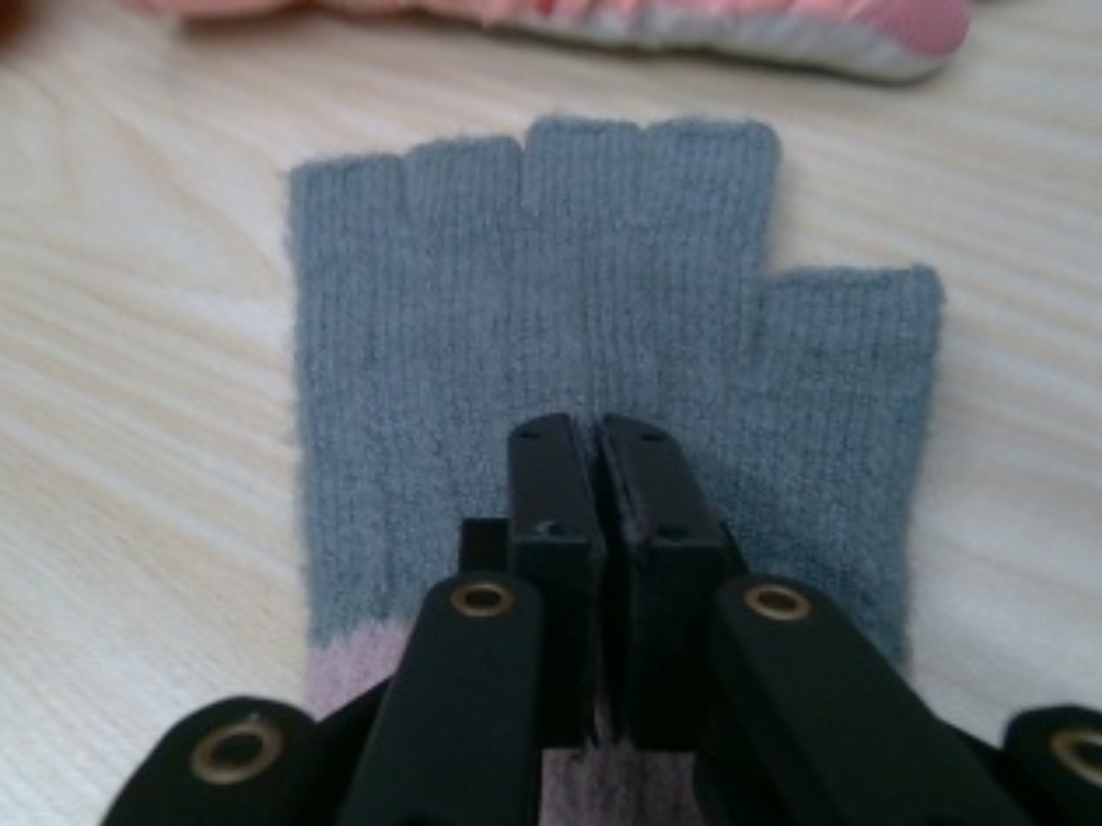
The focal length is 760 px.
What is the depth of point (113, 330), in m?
0.155
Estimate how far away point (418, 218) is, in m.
0.145
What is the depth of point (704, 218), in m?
0.133
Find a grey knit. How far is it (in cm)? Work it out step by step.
Pixel: (533, 281)
Opposite edges: (301, 377), (923, 392)
Apparent size = sqrt((923 - 301)^2 + (392 - 377)^2) = 622 px
True size: about 9.8 cm
Distance = focal length * true size / apparent size = 760 * 9.8 / 622 = 12.0 cm
